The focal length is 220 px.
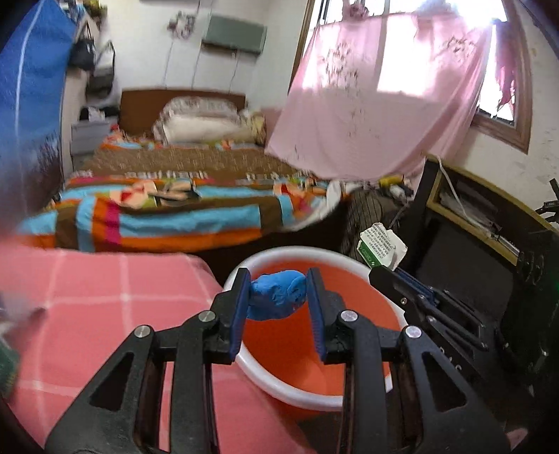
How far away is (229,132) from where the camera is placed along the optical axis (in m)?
1.800

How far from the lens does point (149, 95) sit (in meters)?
1.626

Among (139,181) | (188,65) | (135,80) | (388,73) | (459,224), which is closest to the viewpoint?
(459,224)

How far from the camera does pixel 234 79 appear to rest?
2.073m

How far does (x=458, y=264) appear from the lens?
668 mm

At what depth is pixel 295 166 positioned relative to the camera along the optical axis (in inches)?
55.14

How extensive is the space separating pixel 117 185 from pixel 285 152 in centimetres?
123.2

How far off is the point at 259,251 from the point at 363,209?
0.400 metres

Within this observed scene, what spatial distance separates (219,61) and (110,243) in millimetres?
2439

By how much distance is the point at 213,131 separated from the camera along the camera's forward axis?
5.616 ft

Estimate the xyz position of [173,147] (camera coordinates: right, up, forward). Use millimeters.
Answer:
(-811, 611, 1444)

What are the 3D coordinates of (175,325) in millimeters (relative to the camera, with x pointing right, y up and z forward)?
(-102, -98, 181)

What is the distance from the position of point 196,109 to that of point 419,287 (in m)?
2.044

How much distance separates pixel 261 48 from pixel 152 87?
1.318m

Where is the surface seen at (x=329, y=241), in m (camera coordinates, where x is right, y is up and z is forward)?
(0.189, -0.055, 0.811)

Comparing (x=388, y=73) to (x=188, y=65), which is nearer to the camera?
(x=388, y=73)

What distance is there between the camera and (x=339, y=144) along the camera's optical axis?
123.0 cm

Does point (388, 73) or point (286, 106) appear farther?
point (286, 106)

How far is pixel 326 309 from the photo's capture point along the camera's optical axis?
0.082 metres

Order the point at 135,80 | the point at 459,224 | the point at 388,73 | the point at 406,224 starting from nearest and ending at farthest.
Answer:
1. the point at 459,224
2. the point at 406,224
3. the point at 388,73
4. the point at 135,80

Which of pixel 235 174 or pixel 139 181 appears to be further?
pixel 235 174

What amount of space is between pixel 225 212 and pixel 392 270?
1.642 feet

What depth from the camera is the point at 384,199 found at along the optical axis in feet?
2.371
